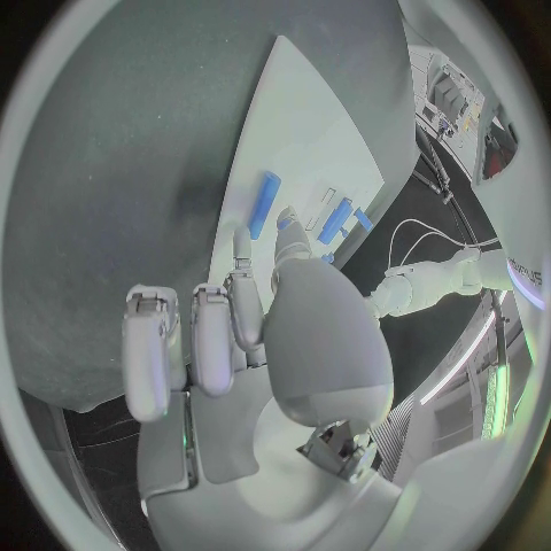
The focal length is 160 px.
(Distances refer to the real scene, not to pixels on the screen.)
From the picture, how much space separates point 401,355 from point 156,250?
1.177m

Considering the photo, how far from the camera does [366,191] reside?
0.268 m

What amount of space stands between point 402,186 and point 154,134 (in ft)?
2.791

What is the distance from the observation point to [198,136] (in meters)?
0.070

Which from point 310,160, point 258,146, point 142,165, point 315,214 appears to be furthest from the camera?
point 315,214

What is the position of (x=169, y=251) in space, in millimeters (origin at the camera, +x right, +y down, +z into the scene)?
(-83, -15, 112)

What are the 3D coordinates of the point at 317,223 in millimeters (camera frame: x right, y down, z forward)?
(64, -57, 201)

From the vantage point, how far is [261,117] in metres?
0.080

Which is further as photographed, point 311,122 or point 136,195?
point 311,122

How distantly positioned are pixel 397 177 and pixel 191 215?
0.581 m

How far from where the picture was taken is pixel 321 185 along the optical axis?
0.170 meters

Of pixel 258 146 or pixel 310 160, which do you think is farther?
pixel 310 160

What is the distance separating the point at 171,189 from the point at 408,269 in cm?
52.7

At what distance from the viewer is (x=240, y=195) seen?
0.116m

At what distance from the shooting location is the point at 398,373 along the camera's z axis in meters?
0.728

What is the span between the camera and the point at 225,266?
17.0 centimetres

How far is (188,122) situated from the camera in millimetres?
62

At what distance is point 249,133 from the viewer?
0.084m

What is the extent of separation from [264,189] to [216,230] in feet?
0.169

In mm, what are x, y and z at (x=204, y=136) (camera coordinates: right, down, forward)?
(-38, -65, 73)

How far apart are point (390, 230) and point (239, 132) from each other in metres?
0.843

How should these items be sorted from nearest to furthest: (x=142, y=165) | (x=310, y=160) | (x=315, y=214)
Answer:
(x=142, y=165)
(x=310, y=160)
(x=315, y=214)

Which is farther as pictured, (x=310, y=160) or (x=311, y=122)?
(x=310, y=160)
